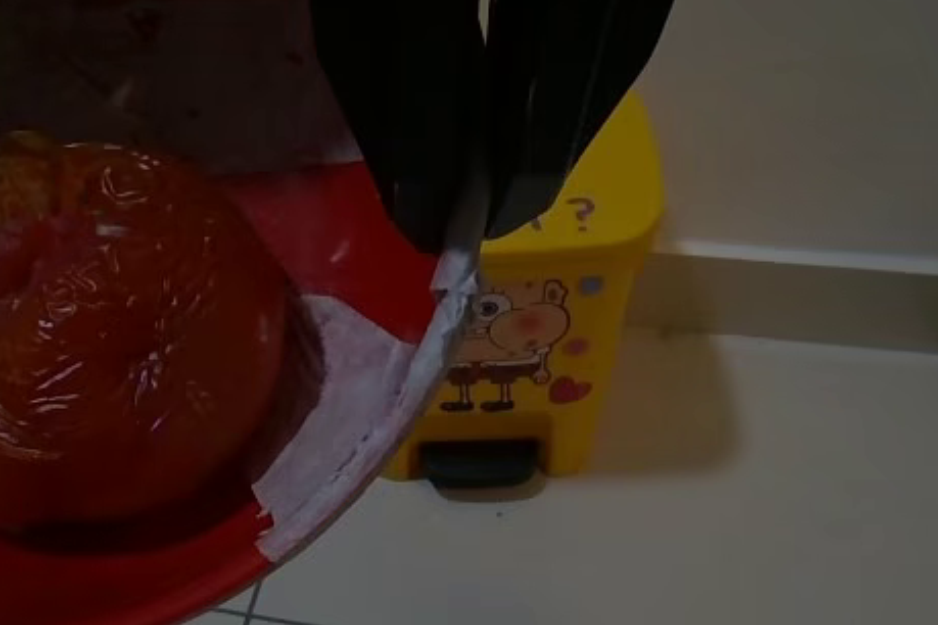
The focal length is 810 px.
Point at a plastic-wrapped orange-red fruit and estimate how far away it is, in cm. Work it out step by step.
Pixel: (70, 333)
Endpoints: (73, 146), (73, 521)
Size in the image = 521 − 146 = 375 px
Real size ≈ 6.1 cm
Depth = focal length × real size ÷ size in the image = 810 × 6.1 ÷ 375 = 13.2 cm
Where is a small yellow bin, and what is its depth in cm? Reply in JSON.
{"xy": [530, 374], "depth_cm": 52.3}
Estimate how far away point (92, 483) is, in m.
0.12
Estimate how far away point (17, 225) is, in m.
0.13
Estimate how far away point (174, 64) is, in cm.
15.6
